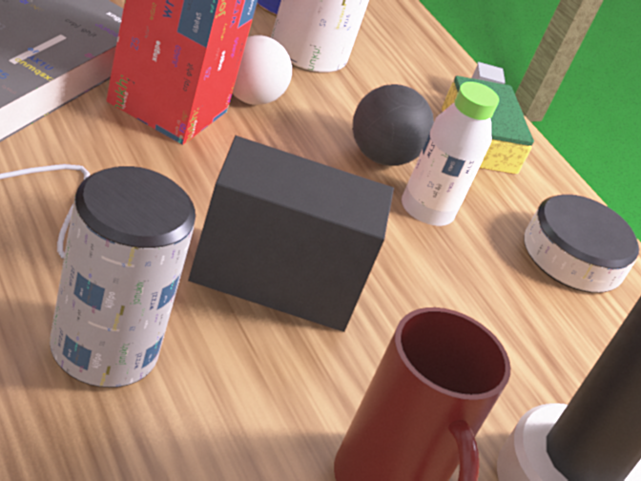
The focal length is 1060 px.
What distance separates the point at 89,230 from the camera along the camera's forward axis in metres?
0.551

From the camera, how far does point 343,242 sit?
2.200 ft

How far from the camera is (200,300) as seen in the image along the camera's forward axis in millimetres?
703

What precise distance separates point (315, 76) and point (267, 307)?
0.310m

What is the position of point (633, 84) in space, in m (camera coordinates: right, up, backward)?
(0.803, 0.400, -2.739)

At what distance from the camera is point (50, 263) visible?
0.688 meters

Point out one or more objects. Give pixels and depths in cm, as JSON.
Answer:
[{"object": "ball", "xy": [392, 124], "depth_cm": 83.5}, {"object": "can", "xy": [119, 274], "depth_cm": 56.1}, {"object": "bottle", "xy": [451, 156], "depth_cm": 79.6}]

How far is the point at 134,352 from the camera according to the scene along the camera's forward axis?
607 mm

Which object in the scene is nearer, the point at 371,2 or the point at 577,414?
the point at 577,414

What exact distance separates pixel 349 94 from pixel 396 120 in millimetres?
125

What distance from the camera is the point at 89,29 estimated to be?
0.848 meters

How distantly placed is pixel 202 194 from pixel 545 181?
32.0 centimetres

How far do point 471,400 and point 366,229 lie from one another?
6.27 inches

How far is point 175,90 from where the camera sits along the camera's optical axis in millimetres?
799

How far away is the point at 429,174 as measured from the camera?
813 mm

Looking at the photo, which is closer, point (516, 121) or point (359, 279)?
point (359, 279)

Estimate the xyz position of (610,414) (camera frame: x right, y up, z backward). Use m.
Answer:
(0.161, -0.096, -0.591)
